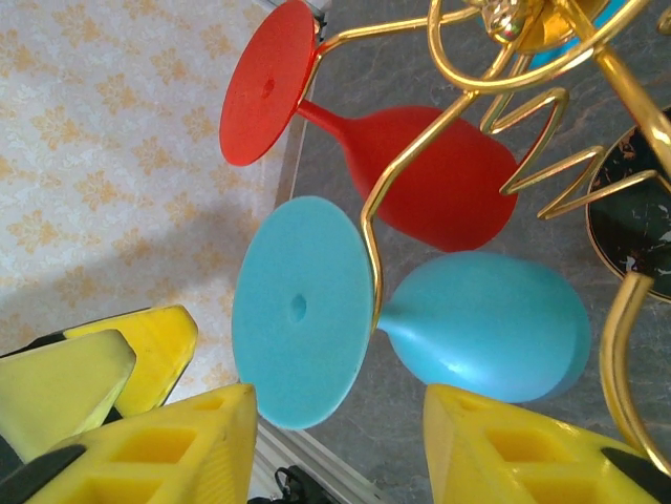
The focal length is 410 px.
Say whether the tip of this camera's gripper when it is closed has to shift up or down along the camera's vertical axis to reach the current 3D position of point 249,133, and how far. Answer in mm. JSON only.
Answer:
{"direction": "up", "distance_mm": 86}

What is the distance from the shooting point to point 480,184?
22.7 cm

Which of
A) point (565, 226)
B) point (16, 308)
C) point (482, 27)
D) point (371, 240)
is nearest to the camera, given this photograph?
point (371, 240)

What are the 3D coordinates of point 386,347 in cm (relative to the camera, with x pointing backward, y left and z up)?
(-50.0, -5.7, -12.0)

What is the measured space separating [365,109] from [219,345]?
477 mm

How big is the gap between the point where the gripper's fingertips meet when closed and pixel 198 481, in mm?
41

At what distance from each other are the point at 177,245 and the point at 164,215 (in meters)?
0.053

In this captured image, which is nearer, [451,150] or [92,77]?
[451,150]

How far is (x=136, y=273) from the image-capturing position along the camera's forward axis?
0.635 metres

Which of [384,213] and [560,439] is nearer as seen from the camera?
[560,439]

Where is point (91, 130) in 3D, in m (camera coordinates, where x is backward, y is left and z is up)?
(-0.575, 0.351, 0.167)

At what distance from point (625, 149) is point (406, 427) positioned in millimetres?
348

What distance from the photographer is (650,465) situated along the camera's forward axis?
5.9cm

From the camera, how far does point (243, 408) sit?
0.269 ft

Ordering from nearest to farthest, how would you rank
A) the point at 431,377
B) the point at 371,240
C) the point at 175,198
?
the point at 371,240
the point at 431,377
the point at 175,198

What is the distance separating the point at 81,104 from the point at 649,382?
713mm

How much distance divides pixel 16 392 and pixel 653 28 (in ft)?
1.554

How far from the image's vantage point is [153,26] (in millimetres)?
612

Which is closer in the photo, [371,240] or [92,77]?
[371,240]

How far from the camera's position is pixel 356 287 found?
0.116 meters

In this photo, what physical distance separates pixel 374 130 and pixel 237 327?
0.122m

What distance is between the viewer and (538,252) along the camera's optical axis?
38.2 cm

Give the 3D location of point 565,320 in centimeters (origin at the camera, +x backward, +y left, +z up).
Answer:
(-19.8, -11.0, -3.5)

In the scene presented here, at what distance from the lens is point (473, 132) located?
0.237m

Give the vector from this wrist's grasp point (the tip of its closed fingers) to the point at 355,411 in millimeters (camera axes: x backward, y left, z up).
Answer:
(-429, -20, -172)

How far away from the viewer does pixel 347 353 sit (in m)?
0.113

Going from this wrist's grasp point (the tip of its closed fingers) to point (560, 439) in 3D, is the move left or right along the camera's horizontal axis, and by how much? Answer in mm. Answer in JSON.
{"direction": "right", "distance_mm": 35}
